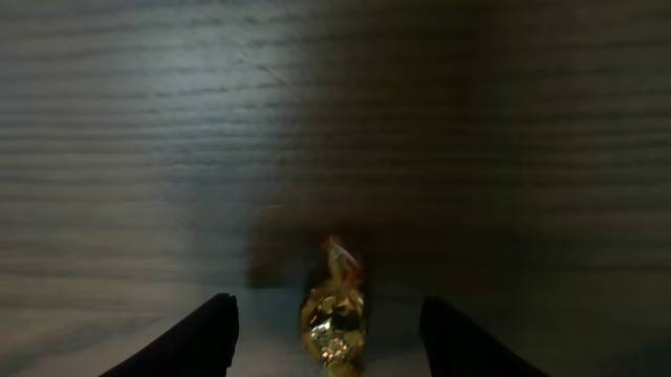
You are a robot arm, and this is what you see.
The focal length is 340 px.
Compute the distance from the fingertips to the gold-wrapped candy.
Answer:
0.005 meters
